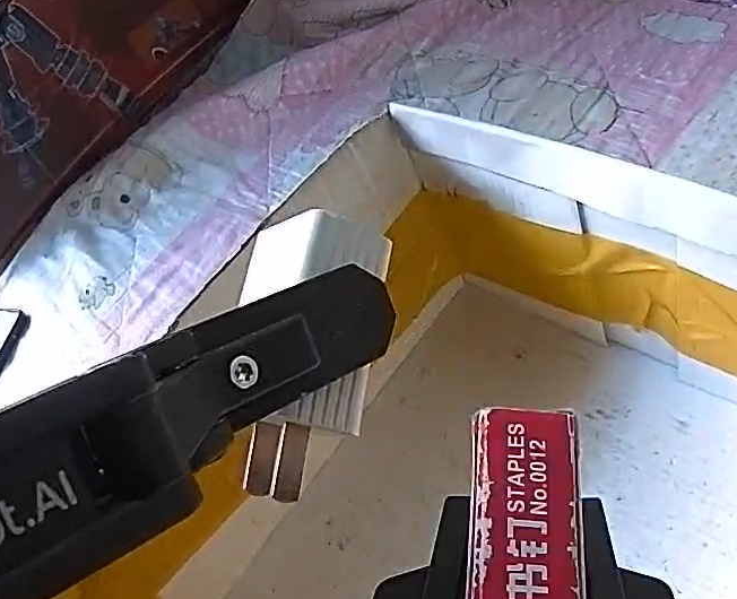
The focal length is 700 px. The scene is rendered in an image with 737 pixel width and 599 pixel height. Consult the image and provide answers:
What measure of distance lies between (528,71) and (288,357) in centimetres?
41.3

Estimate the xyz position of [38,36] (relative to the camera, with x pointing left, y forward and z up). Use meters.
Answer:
(0.317, 0.565, 0.240)

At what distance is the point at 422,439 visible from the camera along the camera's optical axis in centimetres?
32.5

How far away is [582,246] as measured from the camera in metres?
0.264

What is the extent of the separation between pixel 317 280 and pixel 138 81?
23.96 inches

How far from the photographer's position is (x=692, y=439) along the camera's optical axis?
27.1cm

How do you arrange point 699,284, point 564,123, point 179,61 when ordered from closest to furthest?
point 699,284, point 564,123, point 179,61

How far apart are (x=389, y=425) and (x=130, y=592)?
0.486ft

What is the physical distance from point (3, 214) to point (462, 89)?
43.1 centimetres

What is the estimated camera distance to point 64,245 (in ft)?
1.873

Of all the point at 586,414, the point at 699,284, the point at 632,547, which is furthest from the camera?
the point at 586,414

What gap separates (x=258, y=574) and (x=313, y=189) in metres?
0.181

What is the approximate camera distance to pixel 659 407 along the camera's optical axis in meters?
0.286

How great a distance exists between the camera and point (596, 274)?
0.274 meters

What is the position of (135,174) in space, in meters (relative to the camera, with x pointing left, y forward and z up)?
(0.206, 0.576, 0.107)

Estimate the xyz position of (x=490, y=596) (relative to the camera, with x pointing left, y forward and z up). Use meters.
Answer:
(-0.013, 0.073, -0.034)

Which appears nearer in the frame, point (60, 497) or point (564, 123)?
point (60, 497)

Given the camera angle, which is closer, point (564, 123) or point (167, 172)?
point (564, 123)

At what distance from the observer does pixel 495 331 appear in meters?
0.343

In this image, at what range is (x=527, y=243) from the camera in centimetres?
29.2

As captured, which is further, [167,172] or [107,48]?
[107,48]

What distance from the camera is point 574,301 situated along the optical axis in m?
0.302

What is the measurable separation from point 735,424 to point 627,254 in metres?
0.094
